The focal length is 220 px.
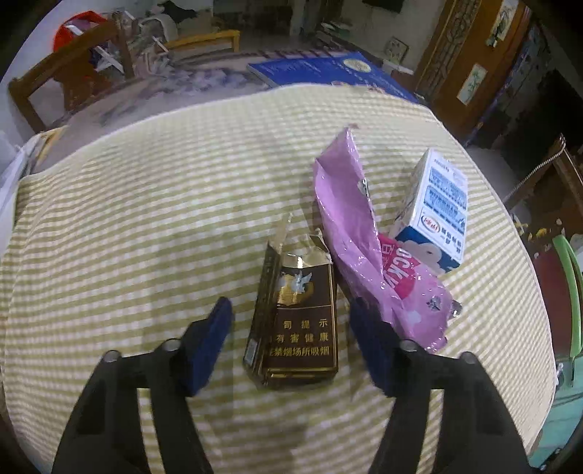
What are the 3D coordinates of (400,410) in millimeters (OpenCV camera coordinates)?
(30, 45, 44)

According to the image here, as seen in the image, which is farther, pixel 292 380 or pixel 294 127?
pixel 294 127

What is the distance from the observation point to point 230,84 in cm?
25.1

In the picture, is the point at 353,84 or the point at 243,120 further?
the point at 353,84

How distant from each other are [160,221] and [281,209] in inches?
3.61

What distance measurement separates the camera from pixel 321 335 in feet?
0.361

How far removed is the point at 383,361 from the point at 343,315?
0.064m

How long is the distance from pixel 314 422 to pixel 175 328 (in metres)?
0.102

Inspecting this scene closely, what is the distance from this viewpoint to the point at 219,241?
0.145m

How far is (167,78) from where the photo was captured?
10.37 inches

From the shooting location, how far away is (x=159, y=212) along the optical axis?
0.149 m

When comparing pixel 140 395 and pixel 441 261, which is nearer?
pixel 140 395

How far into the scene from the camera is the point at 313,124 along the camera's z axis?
211 mm

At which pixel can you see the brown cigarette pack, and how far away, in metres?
(297, 321), 0.113 metres

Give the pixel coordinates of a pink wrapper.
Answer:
[368, 252]

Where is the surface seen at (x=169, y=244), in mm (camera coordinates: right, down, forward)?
(-85, -1, 139)

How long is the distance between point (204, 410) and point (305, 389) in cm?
6.2

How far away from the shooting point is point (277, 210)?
0.161m

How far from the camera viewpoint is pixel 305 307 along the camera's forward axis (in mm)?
117
